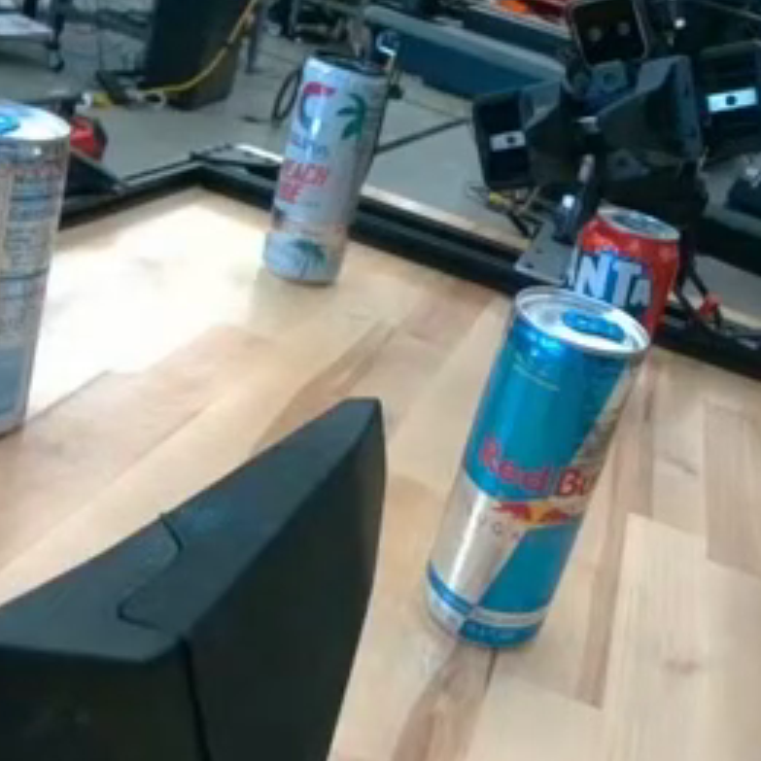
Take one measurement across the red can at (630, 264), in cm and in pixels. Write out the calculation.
Physical size ≈ 6.6 cm
Endpoints: (579, 239), (673, 286)
Size in pixels = √((673 - 579)² + (286 - 239)²) = 105 px
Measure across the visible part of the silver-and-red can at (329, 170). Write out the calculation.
Physical size ≈ 5.4 cm
Endpoints: (285, 161), (362, 178)
Size in pixels = √((362 - 285)² + (178 - 161)²) = 79 px
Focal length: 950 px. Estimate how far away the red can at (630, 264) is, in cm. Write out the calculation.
Distance = focal length · physical size / size in pixels = 950 · 6.6 / 105 = 59.7 cm
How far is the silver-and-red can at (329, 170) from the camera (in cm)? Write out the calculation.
Distance = focal length · physical size / size in pixels = 950 · 5.4 / 79 = 64.9 cm
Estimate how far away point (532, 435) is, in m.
0.346
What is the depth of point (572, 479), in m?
0.354
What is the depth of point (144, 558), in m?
0.067
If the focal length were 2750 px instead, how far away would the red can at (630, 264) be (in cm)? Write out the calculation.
Distance = focal length · physical size / size in pixels = 2750 · 6.6 / 105 = 172.9 cm
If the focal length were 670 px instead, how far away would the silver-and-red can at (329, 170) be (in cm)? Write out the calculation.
Distance = focal length · physical size / size in pixels = 670 · 5.4 / 79 = 45.8 cm
